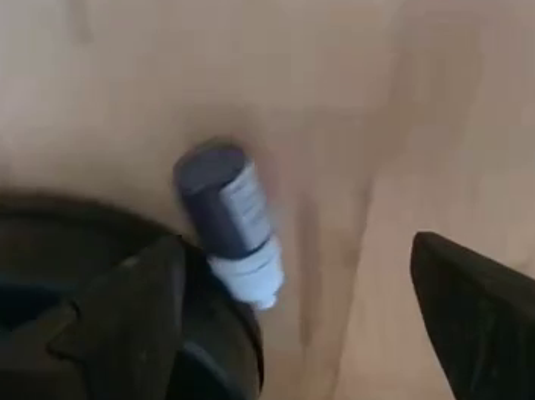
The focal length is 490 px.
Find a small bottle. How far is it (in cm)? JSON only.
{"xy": [215, 179], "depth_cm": 10.7}
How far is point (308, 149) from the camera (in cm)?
11.3
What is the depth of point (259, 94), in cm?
10.6
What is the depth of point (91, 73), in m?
0.105
